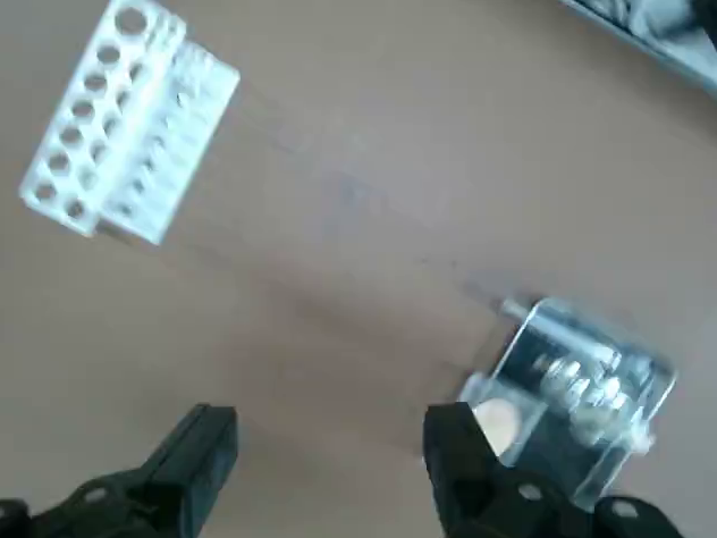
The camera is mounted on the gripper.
The image puts the tray near column 624, row 440 at a depth of 54.7 centimeters.
The image puts the white holed rack near column 126, row 124 at a depth of 42.2 centimeters.
The image puts point column 252, row 397 at a depth of 54.5 centimeters.
The image puts point column 555, row 74 at a depth of 50.4 centimeters.
